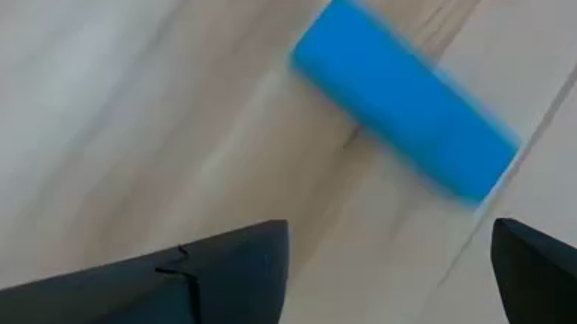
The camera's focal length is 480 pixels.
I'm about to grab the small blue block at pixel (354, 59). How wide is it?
2.6 cm.
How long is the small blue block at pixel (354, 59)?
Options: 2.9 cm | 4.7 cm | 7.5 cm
7.5 cm
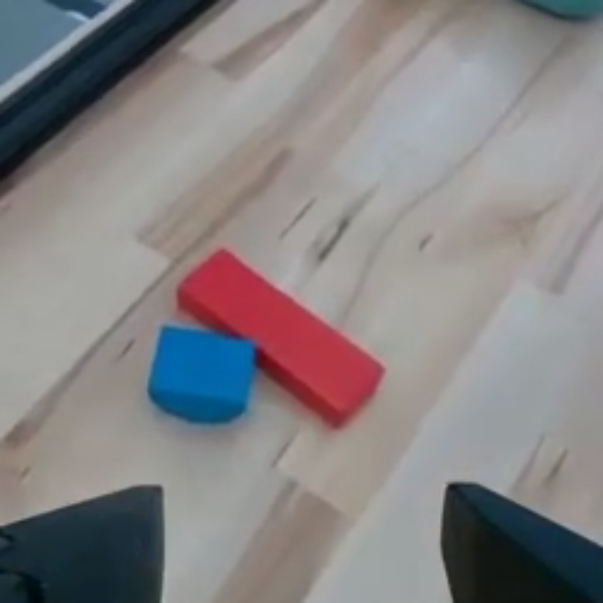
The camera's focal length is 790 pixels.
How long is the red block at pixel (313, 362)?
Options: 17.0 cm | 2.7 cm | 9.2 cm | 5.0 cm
9.2 cm
